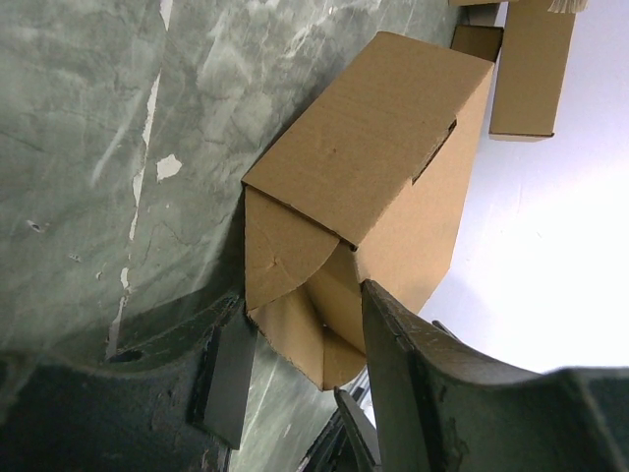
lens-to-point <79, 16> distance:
7.2 centimetres
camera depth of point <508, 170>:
63.7 centimetres
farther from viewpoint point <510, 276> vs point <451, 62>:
point <510, 276>
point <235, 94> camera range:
12.0 centimetres
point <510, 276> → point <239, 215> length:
62.5 centimetres
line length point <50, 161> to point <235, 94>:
6.1 centimetres
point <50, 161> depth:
7.5 centimetres
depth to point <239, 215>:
14.3 centimetres
